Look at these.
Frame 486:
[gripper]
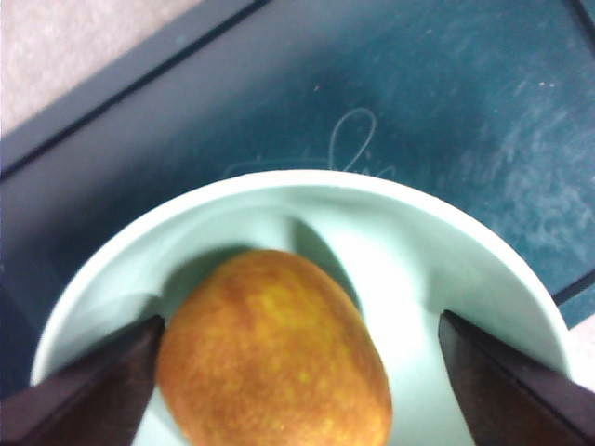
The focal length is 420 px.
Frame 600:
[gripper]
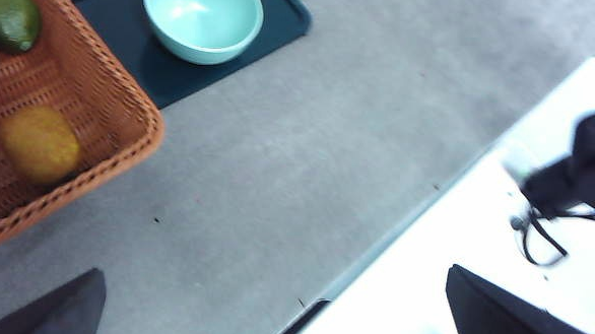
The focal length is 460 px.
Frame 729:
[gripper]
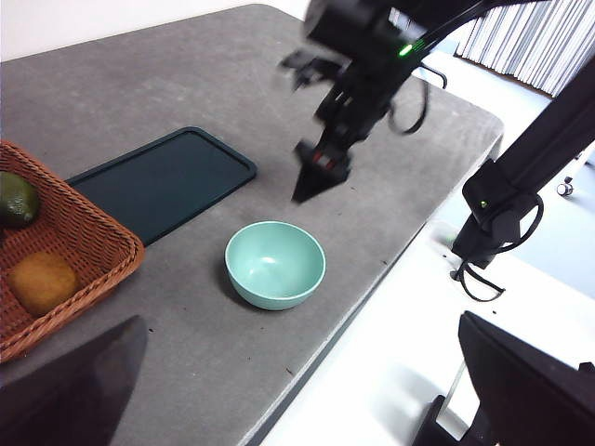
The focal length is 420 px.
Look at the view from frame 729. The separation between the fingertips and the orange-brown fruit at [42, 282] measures 16in.
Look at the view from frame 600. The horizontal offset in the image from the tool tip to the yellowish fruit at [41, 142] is 8in to the left.
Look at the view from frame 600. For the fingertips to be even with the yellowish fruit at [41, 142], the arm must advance 10in.
